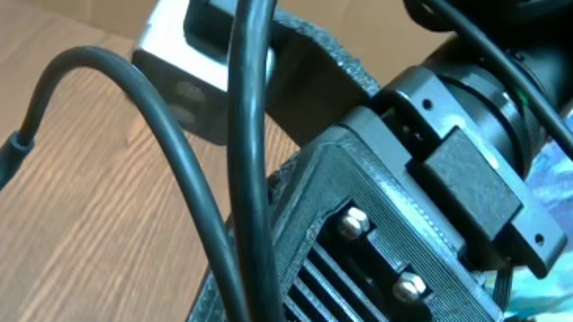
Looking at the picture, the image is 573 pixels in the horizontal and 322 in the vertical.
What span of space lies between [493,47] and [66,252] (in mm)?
457

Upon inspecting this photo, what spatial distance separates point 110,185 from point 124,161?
4.6 centimetres

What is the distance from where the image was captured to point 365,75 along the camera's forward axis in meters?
0.155

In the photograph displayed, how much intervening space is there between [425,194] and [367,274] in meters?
0.024

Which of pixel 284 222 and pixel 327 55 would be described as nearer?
pixel 284 222

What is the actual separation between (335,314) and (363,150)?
4.1 cm

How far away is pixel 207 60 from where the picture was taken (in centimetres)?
15.6

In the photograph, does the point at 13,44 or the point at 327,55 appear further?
the point at 13,44

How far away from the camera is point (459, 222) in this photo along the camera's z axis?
12.6cm

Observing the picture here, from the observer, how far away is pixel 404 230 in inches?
4.73

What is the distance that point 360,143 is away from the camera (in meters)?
0.122

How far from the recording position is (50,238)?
50.6 centimetres

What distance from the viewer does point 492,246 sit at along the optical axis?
125 mm

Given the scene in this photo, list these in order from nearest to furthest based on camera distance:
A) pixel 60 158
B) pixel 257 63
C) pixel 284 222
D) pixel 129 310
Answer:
1. pixel 257 63
2. pixel 284 222
3. pixel 129 310
4. pixel 60 158

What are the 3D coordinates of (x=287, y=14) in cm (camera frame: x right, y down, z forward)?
(0.0, -4.3, 15.5)

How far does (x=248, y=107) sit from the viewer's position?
0.078 m

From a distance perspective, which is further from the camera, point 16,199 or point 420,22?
point 16,199

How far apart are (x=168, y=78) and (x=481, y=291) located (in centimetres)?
10.9

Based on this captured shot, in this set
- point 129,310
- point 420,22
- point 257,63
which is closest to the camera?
point 257,63

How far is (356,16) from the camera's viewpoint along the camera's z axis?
776 millimetres

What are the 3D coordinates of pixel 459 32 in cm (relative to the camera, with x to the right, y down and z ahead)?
(5.6, -4.2, 17.0)

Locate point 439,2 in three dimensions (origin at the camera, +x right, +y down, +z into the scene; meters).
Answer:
(0.049, -0.051, 0.170)
